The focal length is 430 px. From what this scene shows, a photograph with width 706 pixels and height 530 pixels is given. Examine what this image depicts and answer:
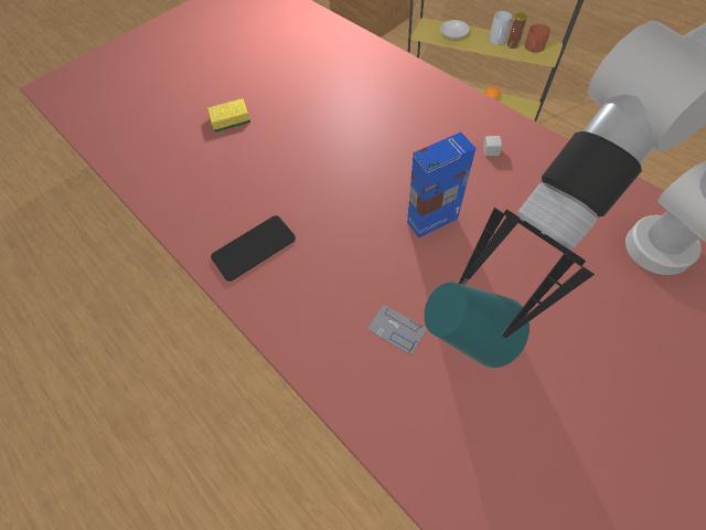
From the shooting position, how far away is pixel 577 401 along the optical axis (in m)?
0.661

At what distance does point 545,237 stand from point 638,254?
1.377ft

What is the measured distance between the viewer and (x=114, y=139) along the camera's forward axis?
100.9cm

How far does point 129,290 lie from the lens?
5.857ft

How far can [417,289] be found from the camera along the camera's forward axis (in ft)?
2.530

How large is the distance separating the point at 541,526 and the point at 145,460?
4.339 ft

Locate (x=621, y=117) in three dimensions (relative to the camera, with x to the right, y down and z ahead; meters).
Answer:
(0.253, -0.139, 0.409)

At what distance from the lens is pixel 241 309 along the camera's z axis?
30.35 inches

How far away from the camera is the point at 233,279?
80.0 centimetres

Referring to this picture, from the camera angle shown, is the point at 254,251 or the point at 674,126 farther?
the point at 254,251

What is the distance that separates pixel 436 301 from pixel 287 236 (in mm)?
417

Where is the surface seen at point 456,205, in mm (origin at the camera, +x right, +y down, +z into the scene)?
(189, -108, 796)

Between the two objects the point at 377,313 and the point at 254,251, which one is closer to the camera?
the point at 377,313

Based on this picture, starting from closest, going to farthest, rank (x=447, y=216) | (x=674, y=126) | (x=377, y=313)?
(x=674, y=126)
(x=377, y=313)
(x=447, y=216)

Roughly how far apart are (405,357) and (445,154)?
331 millimetres

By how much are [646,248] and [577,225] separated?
1.384 feet

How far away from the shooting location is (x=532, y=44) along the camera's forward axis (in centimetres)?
188.1

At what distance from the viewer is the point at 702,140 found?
2016mm

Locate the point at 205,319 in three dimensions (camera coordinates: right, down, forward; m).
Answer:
(-0.577, 0.214, 1.701)

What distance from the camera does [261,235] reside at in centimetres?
83.9

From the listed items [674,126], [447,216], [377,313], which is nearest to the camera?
[674,126]

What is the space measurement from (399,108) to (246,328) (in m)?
0.612
